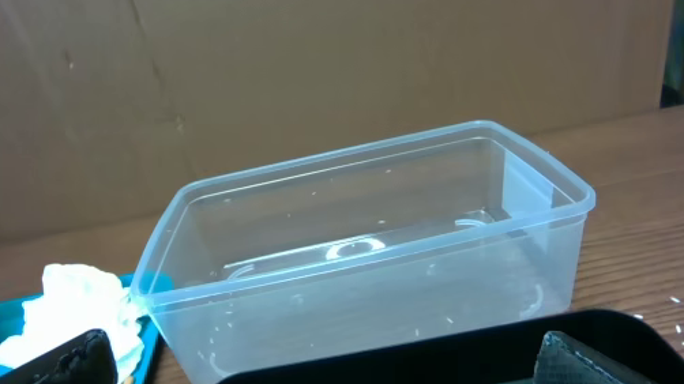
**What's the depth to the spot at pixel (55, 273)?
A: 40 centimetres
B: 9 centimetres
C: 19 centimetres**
A: 40 centimetres

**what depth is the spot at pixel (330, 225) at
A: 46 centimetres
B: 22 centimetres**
A: 46 centimetres

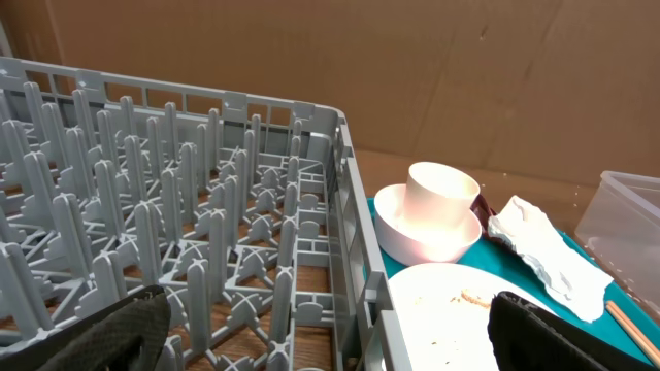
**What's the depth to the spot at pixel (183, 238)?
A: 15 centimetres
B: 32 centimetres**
B: 32 centimetres

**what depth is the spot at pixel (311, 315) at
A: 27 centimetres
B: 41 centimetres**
A: 27 centimetres

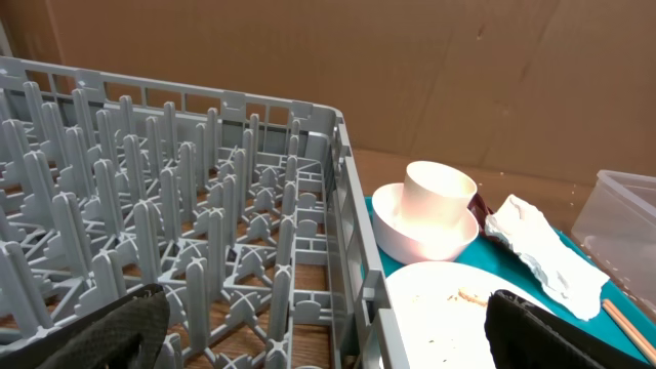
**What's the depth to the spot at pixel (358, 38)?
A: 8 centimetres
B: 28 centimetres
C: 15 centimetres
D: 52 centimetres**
D: 52 centimetres

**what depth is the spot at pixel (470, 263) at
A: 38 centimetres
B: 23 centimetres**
A: 38 centimetres

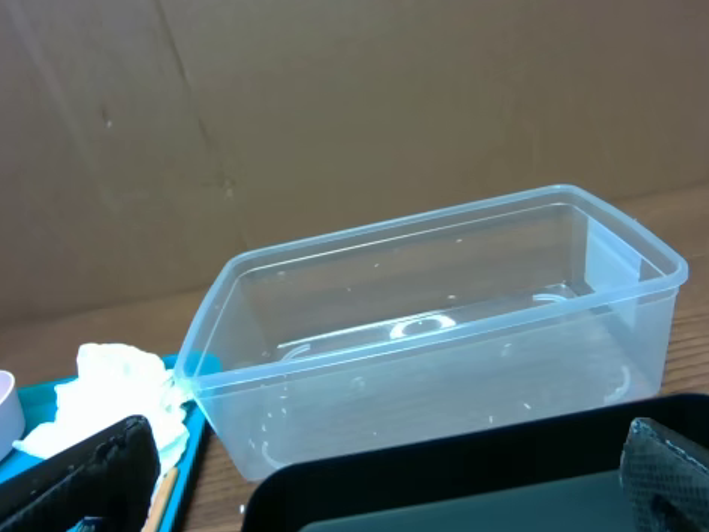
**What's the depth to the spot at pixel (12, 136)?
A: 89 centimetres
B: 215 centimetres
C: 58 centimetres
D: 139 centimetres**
C: 58 centimetres

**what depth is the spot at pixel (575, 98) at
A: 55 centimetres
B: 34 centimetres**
A: 55 centimetres

